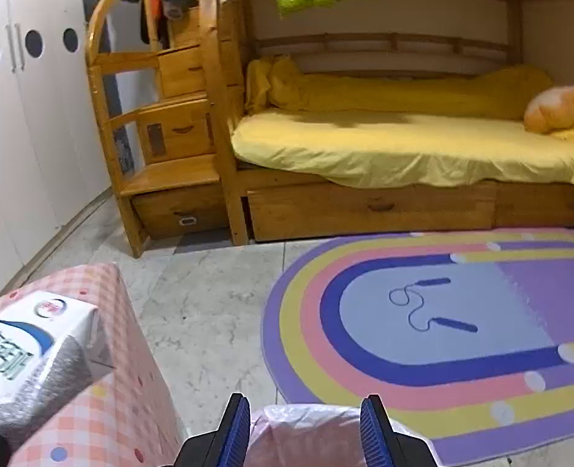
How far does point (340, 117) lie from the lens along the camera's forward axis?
5.678 feet

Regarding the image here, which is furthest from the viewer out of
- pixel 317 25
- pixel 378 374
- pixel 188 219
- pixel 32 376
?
pixel 317 25

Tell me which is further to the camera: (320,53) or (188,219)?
(320,53)

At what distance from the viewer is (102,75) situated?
1.231 meters

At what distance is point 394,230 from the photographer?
137.3cm

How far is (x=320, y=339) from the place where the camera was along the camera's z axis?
0.909 metres

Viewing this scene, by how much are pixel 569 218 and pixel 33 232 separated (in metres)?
2.455

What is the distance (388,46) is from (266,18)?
0.836m

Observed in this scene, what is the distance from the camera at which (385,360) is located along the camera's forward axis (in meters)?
0.818

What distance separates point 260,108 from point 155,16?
0.823 metres

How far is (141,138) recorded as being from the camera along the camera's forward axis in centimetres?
160.9

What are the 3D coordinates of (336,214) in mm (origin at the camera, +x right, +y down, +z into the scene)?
(177, -69, 1356)

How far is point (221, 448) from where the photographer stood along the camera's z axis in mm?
84

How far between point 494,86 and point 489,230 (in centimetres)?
138.0

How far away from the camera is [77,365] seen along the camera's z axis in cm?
15.0

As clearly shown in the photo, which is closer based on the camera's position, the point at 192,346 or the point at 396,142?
the point at 192,346

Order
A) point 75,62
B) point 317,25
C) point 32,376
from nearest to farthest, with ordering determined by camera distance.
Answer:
point 32,376 < point 75,62 < point 317,25

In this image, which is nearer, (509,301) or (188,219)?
(509,301)

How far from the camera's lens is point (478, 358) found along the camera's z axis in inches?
30.72

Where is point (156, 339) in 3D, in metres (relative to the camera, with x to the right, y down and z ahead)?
(-0.371, 0.286, 0.990)

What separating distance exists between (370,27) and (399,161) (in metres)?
1.617

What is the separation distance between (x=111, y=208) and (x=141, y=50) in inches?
48.39

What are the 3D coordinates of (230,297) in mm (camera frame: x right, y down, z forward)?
(-172, 191, 1131)
